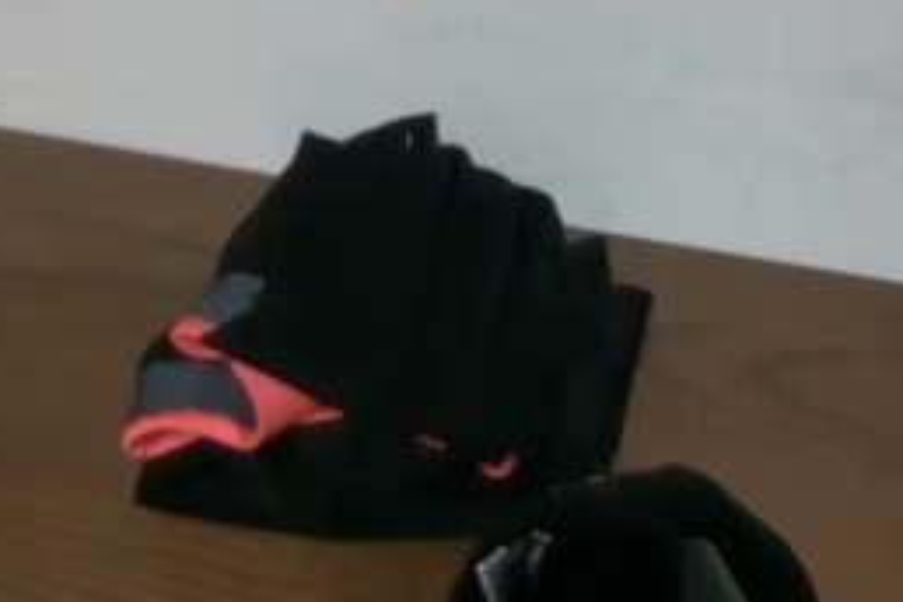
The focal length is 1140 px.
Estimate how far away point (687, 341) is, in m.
0.700
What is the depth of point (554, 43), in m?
0.691
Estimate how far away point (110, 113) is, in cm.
78.5
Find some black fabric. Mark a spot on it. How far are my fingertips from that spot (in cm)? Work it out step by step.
Where the fingertips would meet: pixel (591, 599), depth ≈ 9.5 cm
Black fabric: pixel (435, 316), depth ≈ 55.3 cm
Forward = object depth - fingertip depth = 55.3 - 9.5 = 45.8 cm
Right of the fingertips ≈ -8.0 cm
Down from the fingertips ≈ 2.4 cm
Total distance = √(forward² + right² + down²) = √(45.8² + (-8.0)² + 2.4²) = 46.6 cm
